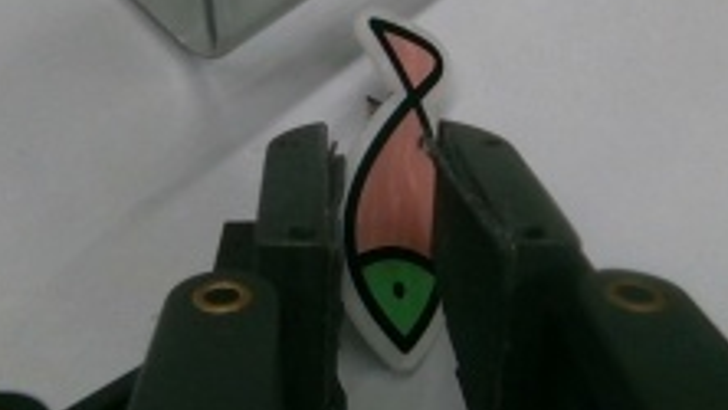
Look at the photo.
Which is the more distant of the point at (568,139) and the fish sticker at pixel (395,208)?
the point at (568,139)
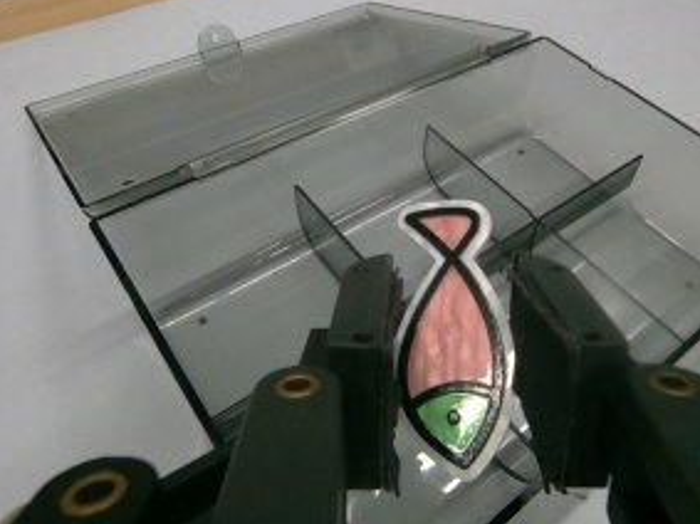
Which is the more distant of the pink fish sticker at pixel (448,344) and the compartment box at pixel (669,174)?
the compartment box
